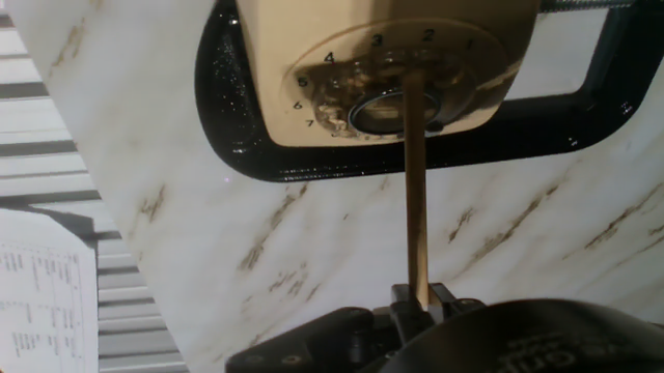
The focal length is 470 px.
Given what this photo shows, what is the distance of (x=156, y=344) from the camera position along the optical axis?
500 millimetres

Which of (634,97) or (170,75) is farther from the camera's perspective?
(634,97)

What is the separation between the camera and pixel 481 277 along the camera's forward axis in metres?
0.47

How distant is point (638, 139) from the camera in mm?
364

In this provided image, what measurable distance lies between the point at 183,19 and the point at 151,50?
0.096 feet

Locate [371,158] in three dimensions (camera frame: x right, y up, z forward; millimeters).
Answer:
(24, 22, 342)

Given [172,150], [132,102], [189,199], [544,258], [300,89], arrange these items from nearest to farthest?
1. [300,89]
2. [132,102]
3. [172,150]
4. [189,199]
5. [544,258]

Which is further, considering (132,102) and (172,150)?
(172,150)

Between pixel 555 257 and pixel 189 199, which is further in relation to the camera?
pixel 555 257

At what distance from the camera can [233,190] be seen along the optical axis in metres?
0.36

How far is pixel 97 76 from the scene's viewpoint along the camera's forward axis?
0.962ft

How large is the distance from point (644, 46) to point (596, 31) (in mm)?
30

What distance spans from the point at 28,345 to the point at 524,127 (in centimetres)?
51.8

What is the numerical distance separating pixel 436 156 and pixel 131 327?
35.1 cm

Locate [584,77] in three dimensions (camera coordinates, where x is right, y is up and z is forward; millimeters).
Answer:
(168, 76, 322)

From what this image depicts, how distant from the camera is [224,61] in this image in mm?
276

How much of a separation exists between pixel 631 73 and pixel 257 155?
0.25 meters

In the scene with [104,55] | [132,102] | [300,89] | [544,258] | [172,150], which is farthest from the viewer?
[544,258]

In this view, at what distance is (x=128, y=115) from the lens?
31.4 centimetres

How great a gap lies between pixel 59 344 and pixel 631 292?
0.60 m

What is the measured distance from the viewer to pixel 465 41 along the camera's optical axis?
19.6 centimetres

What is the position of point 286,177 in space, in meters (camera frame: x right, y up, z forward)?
(-0.038, 0.008, 0.346)

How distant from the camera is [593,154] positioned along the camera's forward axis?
0.37 metres
